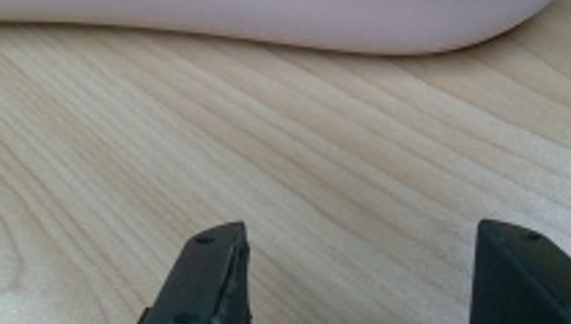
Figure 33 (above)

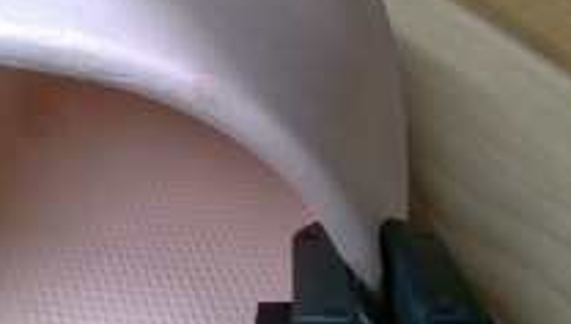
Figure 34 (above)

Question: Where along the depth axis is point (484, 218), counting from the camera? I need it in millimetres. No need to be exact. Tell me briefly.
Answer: About 190 mm from the camera.

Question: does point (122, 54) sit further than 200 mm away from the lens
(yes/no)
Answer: no

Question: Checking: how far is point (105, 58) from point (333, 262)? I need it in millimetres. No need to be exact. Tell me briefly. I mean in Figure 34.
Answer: About 43 mm.

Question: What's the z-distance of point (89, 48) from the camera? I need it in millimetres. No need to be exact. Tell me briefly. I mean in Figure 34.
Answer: Depth: 78 mm.

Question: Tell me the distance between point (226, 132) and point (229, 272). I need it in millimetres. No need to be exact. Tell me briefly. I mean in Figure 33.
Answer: roughly 69 mm

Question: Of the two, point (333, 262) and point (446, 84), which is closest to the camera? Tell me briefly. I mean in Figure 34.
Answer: Pretty sure it's point (333, 262).

